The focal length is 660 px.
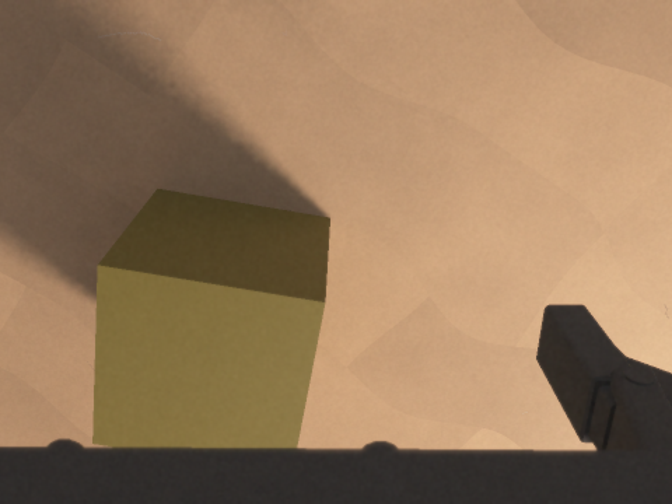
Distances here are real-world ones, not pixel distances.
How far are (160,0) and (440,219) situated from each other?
0.089 m

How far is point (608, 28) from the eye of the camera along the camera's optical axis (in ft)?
0.516

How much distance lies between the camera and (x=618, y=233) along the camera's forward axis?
17.9 cm

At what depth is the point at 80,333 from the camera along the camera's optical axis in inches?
7.66

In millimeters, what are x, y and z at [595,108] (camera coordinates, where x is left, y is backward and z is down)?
(-64, -165, -35)

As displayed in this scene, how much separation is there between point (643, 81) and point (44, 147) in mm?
151

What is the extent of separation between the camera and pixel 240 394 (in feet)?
0.477

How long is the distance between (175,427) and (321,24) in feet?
0.328

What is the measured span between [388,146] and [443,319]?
0.176ft

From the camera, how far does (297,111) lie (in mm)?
166

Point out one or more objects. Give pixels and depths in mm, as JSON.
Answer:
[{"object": "block", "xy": [207, 325], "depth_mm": 138}]

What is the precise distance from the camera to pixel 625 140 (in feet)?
0.552

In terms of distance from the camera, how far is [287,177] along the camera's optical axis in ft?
0.569

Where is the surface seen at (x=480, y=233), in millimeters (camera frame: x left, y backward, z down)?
(-39, -179, -5)

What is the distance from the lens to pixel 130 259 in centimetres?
13.7
